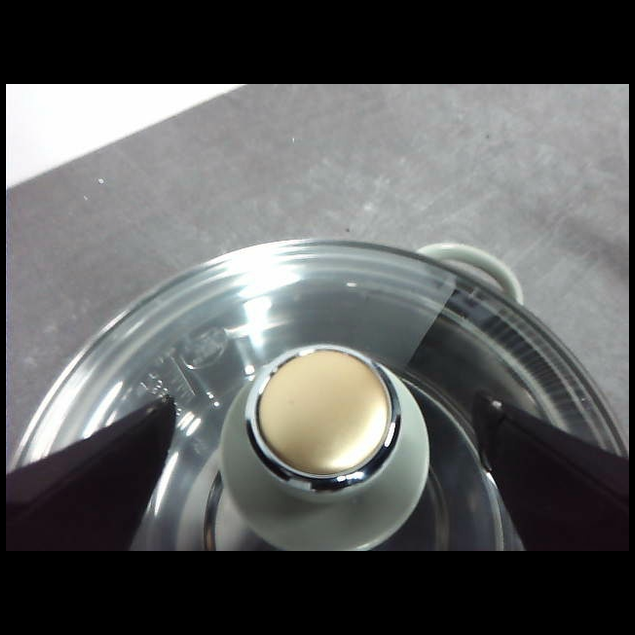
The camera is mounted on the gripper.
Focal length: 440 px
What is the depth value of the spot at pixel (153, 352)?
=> 21.8 centimeters
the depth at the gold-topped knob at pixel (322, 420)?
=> 12.9 centimeters
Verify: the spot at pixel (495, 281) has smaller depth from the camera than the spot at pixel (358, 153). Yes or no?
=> yes
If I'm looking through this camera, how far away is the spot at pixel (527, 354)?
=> 21.1 centimeters
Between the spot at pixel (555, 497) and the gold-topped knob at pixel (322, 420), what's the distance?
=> 6.1 centimeters
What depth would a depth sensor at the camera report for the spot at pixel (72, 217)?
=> 45.6 centimeters
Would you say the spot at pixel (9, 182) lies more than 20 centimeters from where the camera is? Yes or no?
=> yes
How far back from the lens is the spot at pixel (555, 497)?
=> 9.5 centimeters
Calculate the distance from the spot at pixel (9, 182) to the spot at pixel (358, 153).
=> 38.5 centimeters
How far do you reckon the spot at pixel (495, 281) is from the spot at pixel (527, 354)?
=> 6.5 centimeters
